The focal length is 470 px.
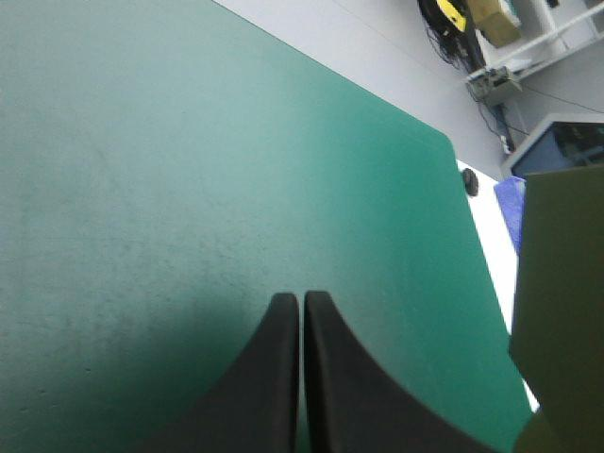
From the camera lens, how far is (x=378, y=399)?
7.1 centimetres

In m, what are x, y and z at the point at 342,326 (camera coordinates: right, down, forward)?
(0.009, 0.025, 0.097)

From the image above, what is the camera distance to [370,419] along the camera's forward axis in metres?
0.07

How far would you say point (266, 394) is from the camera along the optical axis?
0.238 ft

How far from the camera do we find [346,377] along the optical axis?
3.07 inches

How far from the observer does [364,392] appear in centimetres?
7.3

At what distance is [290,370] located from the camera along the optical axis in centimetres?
8.3

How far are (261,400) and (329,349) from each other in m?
0.02

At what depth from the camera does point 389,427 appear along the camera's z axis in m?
0.06

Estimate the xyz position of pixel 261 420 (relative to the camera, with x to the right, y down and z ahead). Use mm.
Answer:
(-5, 30, 65)

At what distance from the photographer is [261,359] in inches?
3.32

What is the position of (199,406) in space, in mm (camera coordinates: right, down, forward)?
(-15, 30, 70)

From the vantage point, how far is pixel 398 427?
0.06m
